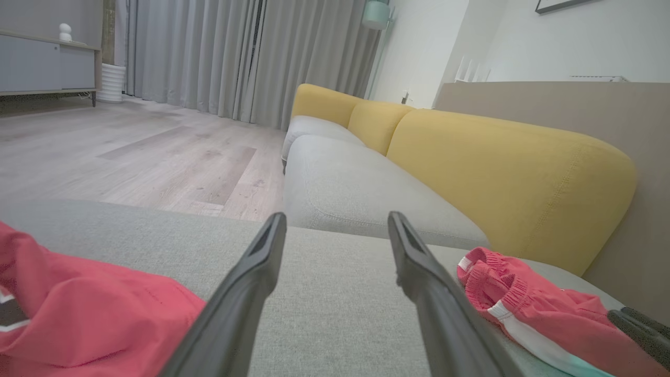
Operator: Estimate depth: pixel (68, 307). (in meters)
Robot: Seen from the camera, pixel (68, 307) lies at a depth of 0.15m.
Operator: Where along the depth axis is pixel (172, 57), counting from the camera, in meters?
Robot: Pixel (172, 57) sits 2.99m from the camera.
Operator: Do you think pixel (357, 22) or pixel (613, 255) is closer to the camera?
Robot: Between pixel (357, 22) and pixel (613, 255), the one that comes first in depth is pixel (613, 255).
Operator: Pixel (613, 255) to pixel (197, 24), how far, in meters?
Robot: The actual distance between pixel (613, 255) and pixel (197, 24) is close to 3.98m.
